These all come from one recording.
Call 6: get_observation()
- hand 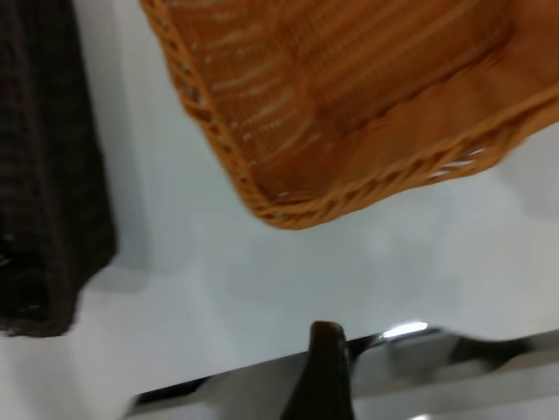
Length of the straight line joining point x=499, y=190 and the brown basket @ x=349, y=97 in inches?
That's roughly 4.3 inches.

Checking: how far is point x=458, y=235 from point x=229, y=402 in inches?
Around 10.2 inches.

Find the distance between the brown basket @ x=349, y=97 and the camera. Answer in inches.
13.4 inches, roughly.

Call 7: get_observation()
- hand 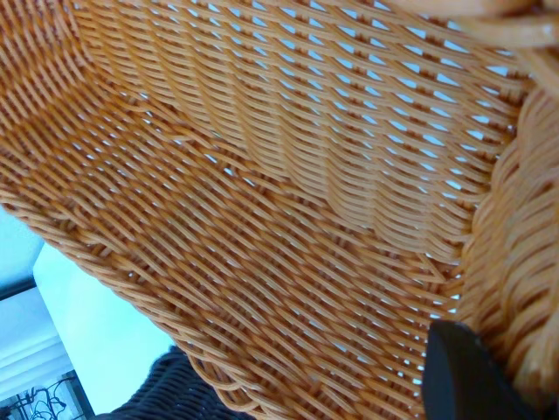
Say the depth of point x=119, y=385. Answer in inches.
Approximately 32.0 inches.

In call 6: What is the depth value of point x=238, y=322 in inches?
The camera is 17.6 inches from point x=238, y=322.

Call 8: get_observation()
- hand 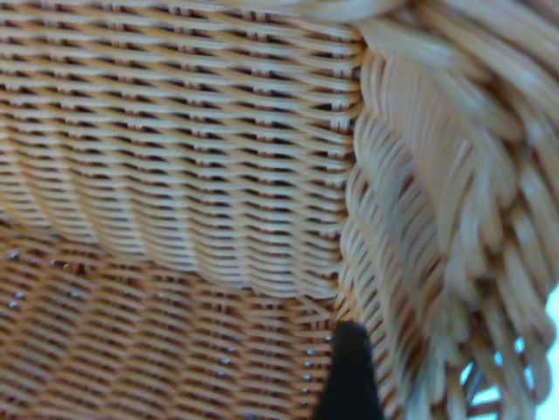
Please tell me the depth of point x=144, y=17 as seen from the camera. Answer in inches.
It's about 10.0 inches away.

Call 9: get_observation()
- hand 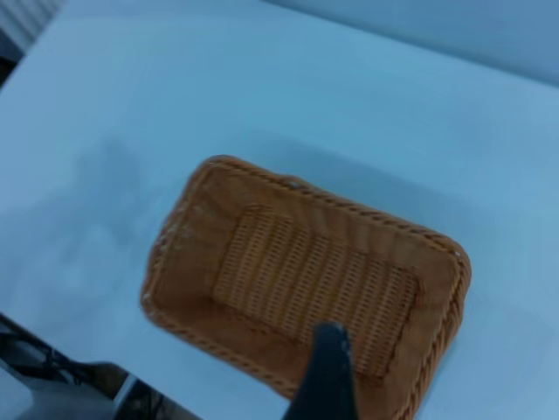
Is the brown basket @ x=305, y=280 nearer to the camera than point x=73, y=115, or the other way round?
The brown basket @ x=305, y=280, by the look of it.

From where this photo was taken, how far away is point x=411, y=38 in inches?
I'd say 30.8 inches.

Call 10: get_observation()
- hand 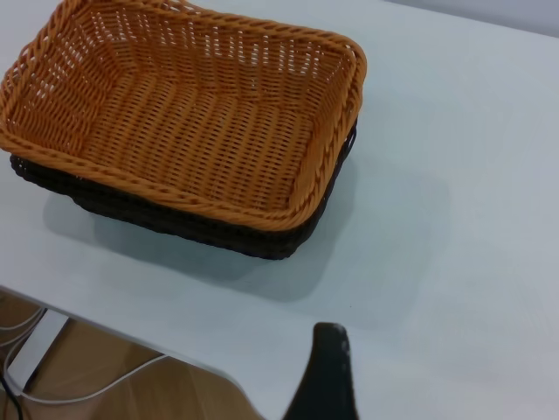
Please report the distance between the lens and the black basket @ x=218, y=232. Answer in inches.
Roughly 18.2 inches from the viewpoint.

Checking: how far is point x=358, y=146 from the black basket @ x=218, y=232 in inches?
roughly 8.8 inches

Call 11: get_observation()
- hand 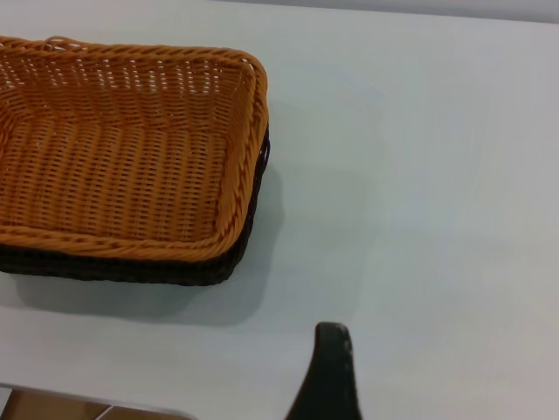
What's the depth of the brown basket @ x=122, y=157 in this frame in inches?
The depth is 21.7 inches.

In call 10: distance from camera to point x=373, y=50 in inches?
I'd estimate 27.5 inches.

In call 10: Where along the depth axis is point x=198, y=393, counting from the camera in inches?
49.4 inches, roughly.

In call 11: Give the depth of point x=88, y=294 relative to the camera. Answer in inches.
Around 20.5 inches.

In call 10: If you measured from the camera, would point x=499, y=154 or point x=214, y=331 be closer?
Point x=214, y=331 is in front.

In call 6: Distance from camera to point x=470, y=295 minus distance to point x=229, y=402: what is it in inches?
My estimate is -5.1 inches.

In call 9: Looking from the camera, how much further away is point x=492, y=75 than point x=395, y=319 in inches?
That's about 5.7 inches.

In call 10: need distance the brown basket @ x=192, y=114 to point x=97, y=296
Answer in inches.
My estimate is 8.4 inches.

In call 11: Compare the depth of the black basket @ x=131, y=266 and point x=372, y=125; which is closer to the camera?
The black basket @ x=131, y=266, by the look of it.

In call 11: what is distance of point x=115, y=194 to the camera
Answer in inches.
20.9 inches from the camera.

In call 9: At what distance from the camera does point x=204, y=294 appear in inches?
Close to 25.9 inches.

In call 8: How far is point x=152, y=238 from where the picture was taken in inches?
I'd say 12.4 inches.

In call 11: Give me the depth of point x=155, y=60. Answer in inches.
Around 19.5 inches.

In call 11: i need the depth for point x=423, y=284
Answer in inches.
Maybe 20.0 inches.

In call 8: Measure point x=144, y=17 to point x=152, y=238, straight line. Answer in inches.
My estimate is 4.9 inches.

